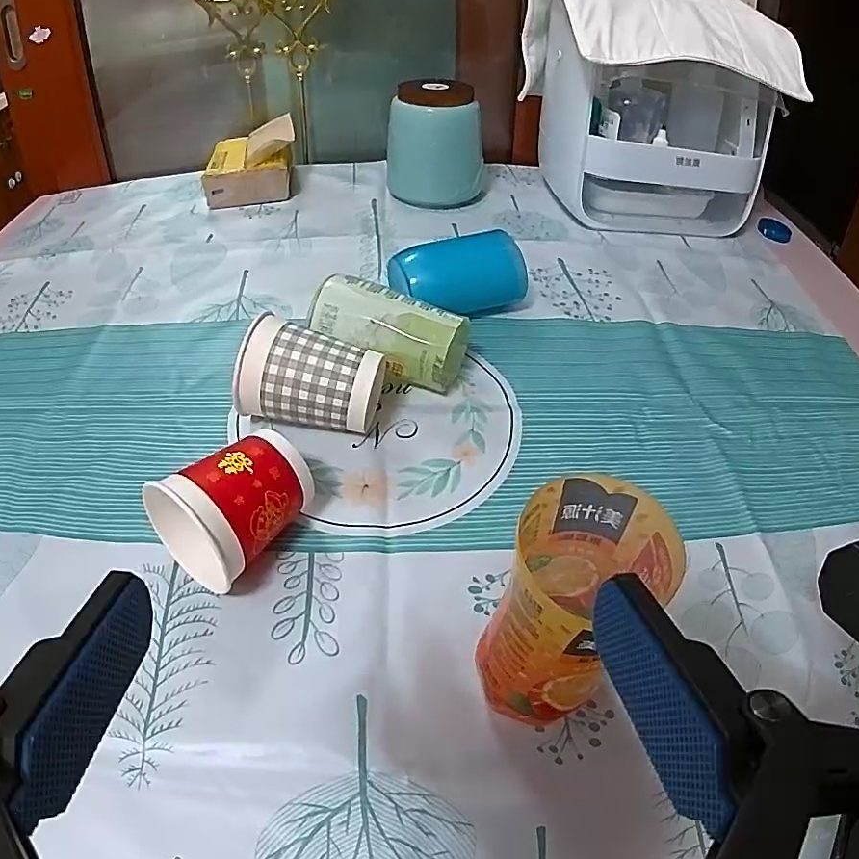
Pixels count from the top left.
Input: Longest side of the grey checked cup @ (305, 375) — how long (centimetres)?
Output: 9.4
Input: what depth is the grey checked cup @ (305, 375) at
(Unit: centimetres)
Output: 36.6
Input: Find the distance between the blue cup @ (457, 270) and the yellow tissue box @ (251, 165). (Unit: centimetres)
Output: 33.6
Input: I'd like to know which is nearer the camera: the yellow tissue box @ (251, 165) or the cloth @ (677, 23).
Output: cloth
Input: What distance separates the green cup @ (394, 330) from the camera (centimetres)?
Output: 40.1
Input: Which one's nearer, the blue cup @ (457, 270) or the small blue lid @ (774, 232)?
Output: blue cup
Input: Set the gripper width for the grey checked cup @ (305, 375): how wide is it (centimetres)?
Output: 6.3
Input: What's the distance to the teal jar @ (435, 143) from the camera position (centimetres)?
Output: 59.4
